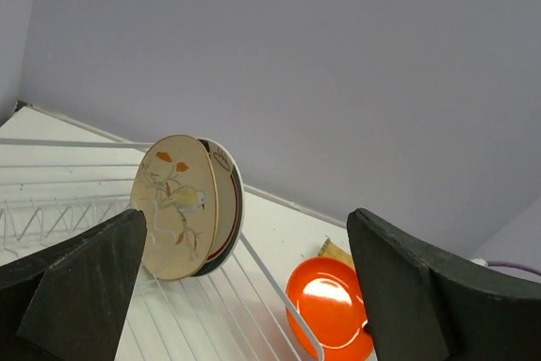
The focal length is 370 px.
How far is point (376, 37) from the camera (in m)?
0.669
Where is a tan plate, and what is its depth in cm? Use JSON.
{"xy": [173, 192], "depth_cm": 51.8}
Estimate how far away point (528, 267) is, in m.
0.884
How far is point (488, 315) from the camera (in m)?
0.060
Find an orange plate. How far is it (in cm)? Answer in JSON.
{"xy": [324, 291], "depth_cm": 55.7}
